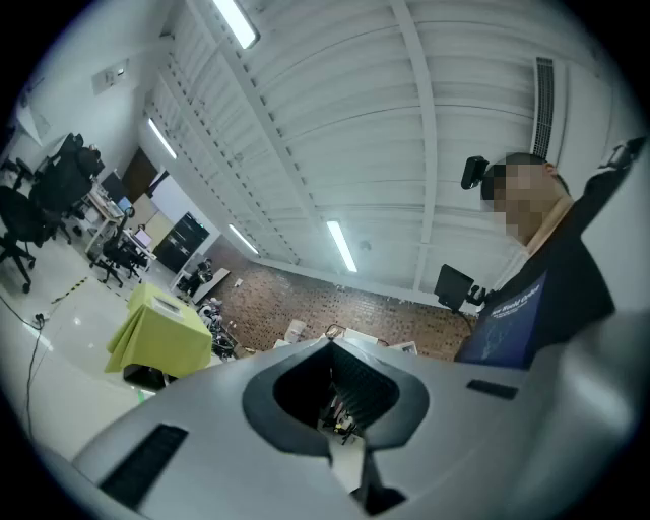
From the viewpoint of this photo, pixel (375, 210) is 6.8 feet away.
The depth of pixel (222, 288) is 17.4 feet.
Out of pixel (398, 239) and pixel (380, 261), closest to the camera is pixel (398, 239).
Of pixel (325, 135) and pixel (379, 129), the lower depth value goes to pixel (379, 129).
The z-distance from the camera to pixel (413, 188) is 5.1 feet.
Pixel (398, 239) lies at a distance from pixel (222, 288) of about 20.3 feet.
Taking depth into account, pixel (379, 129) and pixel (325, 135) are 2.0 feet apart.
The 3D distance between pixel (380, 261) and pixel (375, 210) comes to 3.8 feet.
